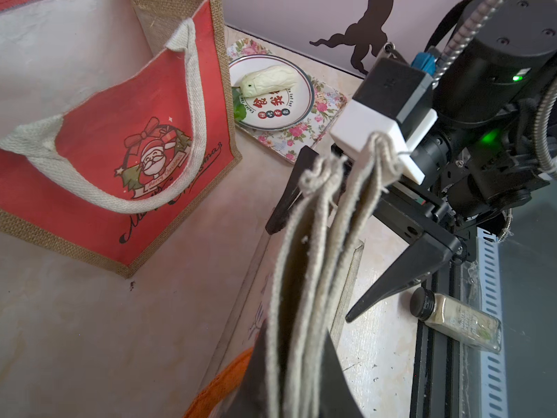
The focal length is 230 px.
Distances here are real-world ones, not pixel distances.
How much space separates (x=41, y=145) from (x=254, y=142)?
1.074 feet

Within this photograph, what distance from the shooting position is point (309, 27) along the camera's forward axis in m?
0.586

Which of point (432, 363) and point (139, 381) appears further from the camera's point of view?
point (432, 363)

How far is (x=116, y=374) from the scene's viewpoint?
0.304m

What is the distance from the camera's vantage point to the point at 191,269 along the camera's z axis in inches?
14.07

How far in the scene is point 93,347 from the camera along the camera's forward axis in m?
0.312

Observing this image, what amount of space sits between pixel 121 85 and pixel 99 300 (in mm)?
281

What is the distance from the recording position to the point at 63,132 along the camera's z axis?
0.557 ft

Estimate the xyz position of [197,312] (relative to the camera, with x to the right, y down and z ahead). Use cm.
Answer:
(-11.2, 13.4, 33.7)

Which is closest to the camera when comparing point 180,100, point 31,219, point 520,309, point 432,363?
point 31,219

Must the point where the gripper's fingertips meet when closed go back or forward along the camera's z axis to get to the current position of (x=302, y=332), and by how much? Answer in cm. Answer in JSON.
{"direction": "back", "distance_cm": 3.7}

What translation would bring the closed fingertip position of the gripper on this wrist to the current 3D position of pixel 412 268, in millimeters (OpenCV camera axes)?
(87, -9, 60)

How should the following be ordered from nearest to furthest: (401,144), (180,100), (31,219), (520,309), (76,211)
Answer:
(401,144) < (31,219) < (76,211) < (180,100) < (520,309)

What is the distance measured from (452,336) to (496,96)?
328 millimetres

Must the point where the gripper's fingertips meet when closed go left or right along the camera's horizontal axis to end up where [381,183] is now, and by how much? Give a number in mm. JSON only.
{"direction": "right", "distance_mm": 30}

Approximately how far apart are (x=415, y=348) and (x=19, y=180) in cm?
46.9

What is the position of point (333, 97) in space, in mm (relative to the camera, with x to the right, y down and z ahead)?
(126, -237, 514)

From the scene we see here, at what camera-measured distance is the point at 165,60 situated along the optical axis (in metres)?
0.205

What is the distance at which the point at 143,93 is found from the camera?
216 millimetres

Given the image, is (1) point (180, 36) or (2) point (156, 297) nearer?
(1) point (180, 36)

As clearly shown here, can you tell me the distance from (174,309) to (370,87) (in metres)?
0.346

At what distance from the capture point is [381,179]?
0.075m

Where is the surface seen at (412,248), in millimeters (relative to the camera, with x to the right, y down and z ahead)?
(94, 25, 159)

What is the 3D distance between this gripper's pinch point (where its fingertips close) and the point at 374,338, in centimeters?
31.0

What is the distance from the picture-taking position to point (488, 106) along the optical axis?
0.155 m

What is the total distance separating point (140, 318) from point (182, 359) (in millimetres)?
78
